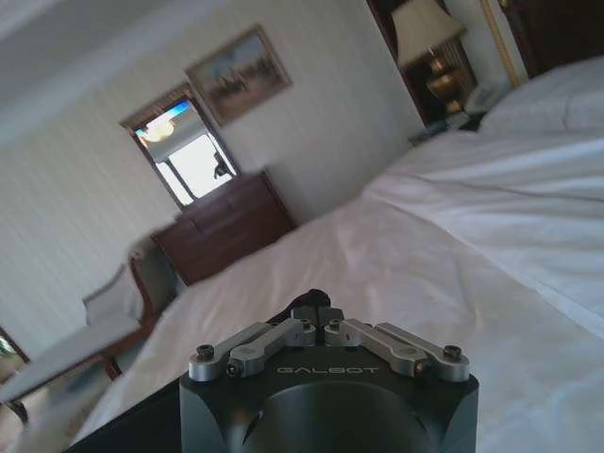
Prompt: Which one is more distant from the lens: the point at [484, 188] or the point at [36, 338]? Reply in plain English.
Response: The point at [36, 338] is farther.

Prompt: I want to know how far the point at [394, 80] is from the camera. Reply in plain English.
Response: 11.1 feet, roughly.

Prompt: The point at [516, 405] vs the point at [204, 89], which is nearer the lens? Reply in plain English.
Response: That's the point at [516, 405].

